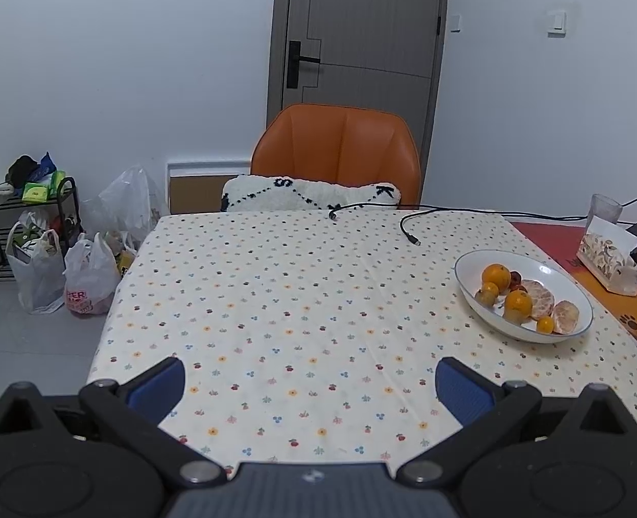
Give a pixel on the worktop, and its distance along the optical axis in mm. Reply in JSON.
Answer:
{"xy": [265, 296], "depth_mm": 461}

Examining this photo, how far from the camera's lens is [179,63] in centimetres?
154.4

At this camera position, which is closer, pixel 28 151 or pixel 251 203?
pixel 251 203

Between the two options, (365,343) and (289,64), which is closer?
(365,343)

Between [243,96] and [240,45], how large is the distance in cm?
25.8

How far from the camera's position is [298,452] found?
0.273 m

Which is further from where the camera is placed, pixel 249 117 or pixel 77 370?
pixel 249 117

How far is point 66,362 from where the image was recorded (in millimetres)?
1241

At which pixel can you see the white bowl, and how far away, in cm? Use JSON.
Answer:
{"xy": [469, 266], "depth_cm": 51.1}

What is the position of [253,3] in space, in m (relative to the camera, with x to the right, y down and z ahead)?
(-0.301, -1.200, 1.480)

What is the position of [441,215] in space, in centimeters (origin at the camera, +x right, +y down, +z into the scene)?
(25.8, -9.3, 76.8)

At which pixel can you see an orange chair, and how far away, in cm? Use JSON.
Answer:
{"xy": [336, 143], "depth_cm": 109.3}

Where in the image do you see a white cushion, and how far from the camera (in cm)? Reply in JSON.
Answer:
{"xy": [311, 194], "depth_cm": 101.0}

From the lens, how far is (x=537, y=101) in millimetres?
1168

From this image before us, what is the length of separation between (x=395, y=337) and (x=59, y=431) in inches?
14.99

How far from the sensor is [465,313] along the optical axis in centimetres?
46.2

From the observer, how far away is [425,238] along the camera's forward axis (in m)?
0.656

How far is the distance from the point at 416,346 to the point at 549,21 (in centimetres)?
136.0

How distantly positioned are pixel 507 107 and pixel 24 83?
2.272m

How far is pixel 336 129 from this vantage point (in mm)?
1086

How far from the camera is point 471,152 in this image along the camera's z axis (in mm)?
1623
